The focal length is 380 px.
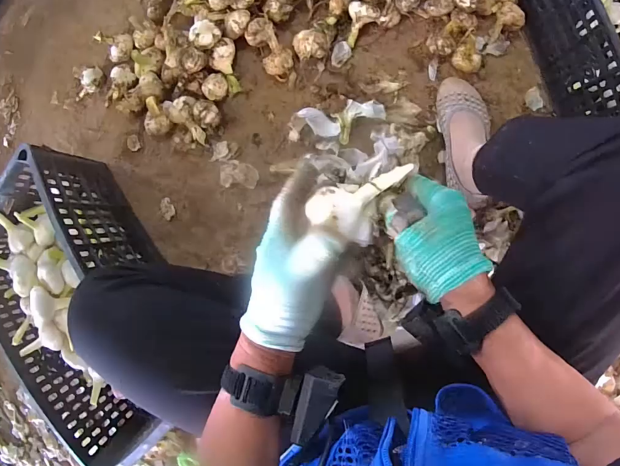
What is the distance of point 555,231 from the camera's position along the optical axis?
0.268 m

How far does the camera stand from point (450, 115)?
54.3cm

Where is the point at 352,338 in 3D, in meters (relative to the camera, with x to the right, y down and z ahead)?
(0.053, 0.143, 0.498)

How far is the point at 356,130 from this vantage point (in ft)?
2.008

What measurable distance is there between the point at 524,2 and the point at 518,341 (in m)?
0.647

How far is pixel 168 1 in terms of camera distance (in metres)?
0.632

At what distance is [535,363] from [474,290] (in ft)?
0.249

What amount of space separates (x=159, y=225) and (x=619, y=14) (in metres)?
0.999

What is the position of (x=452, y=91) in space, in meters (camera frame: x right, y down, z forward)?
(0.226, -0.234, 0.555)

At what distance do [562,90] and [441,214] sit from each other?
0.529 meters

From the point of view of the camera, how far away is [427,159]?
1.972 ft

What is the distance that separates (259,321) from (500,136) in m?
0.387

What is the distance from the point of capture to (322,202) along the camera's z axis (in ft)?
0.949

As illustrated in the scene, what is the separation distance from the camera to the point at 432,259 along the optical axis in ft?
0.812

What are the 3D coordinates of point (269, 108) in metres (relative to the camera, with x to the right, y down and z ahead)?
(-0.076, -0.208, 0.620)

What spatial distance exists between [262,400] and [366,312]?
280 millimetres

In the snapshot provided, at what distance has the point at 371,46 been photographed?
23.60 inches

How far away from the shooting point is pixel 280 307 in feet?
0.922
